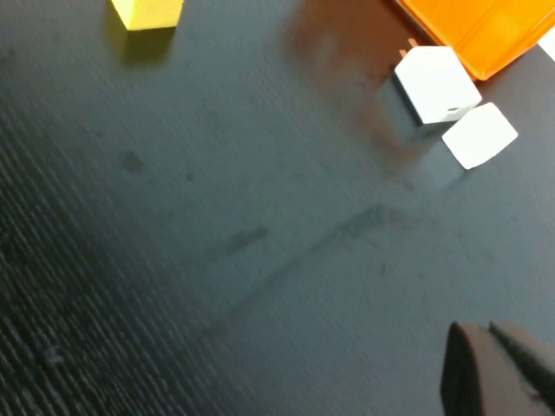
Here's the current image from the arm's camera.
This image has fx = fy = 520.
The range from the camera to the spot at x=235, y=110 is 343 millimeters.
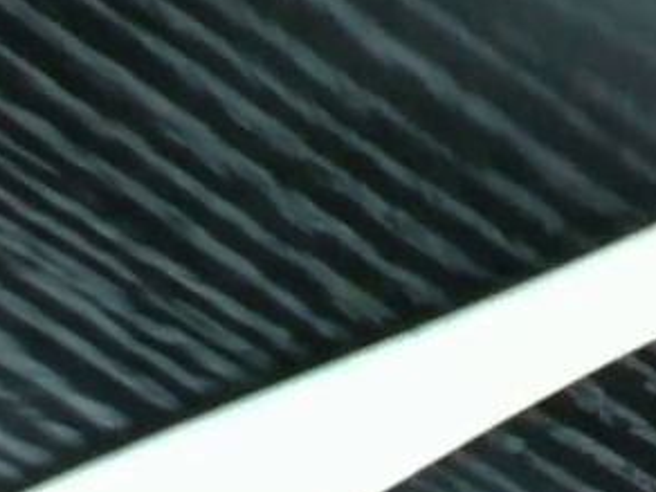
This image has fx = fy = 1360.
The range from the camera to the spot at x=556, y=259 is 174 millimeters.
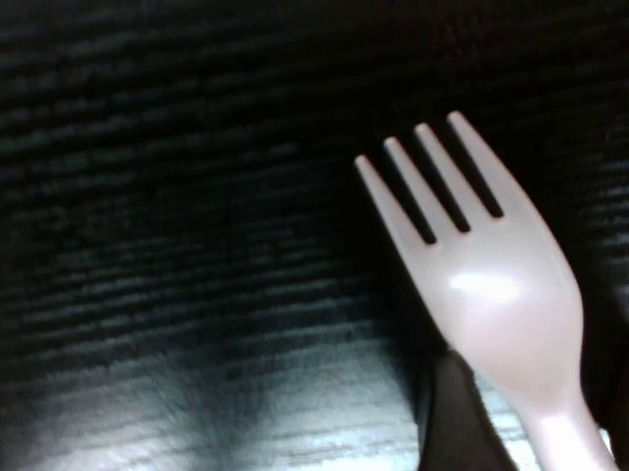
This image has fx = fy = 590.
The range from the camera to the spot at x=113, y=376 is 136 millimeters.
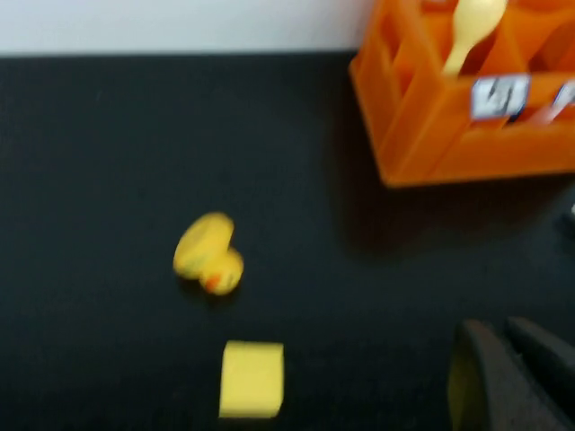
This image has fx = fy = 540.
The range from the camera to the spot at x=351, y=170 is 470 millimeters.
